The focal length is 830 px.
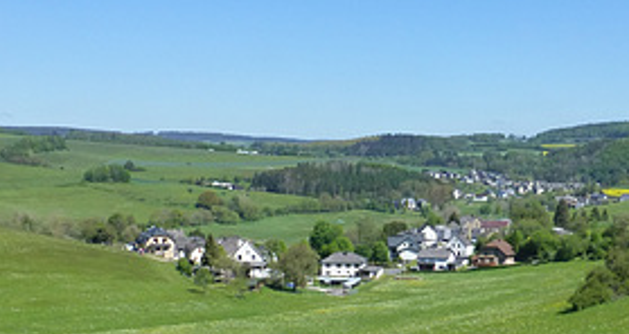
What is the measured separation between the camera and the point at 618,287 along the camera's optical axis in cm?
6495

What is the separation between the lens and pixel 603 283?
65112 mm

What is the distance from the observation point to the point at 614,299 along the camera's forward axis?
63.7 metres

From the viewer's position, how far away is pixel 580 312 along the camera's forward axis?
60523 millimetres

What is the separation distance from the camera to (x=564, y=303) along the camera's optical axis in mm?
70377

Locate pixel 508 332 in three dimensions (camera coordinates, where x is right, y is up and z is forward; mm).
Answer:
(12907, -11010, 53877)

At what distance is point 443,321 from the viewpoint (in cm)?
7302

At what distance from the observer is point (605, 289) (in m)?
63.9

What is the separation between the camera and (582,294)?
64204 mm

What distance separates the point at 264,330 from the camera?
80.1 metres
